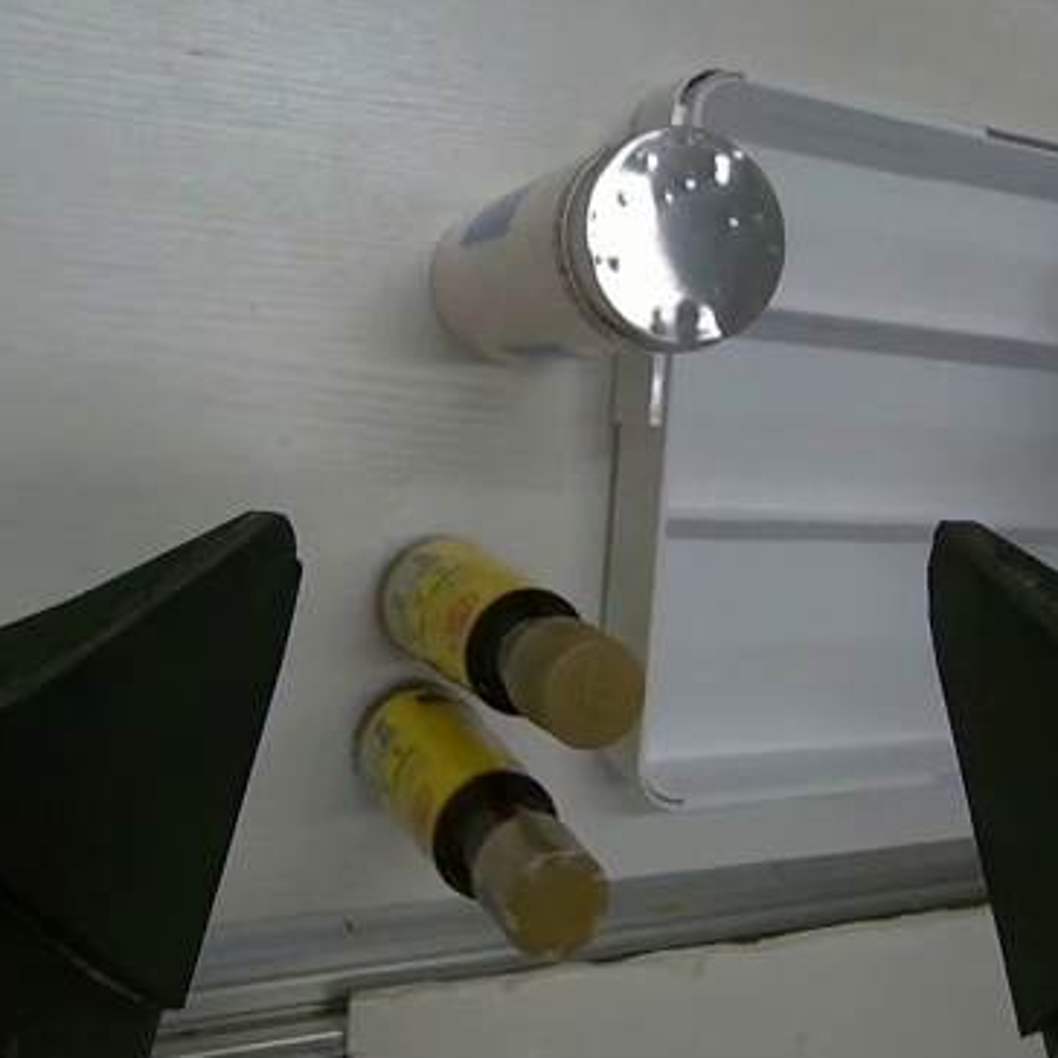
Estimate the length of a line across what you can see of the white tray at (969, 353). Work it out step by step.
Real size ~ 27.2 cm
Opposite edges: (868, 788), (924, 119)
Apparent size = sqrt((924 - 868)**2 + (788 - 119)**2) = 671 px
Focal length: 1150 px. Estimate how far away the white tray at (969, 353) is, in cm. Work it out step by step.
Depth = focal length * real size / apparent size = 1150 * 27.2 / 671 = 46.6 cm
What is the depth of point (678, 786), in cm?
42.7
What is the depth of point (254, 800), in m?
0.392
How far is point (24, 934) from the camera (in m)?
0.087
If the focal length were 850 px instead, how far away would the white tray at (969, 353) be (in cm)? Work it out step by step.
Depth = focal length * real size / apparent size = 850 * 27.2 / 671 = 34.5 cm
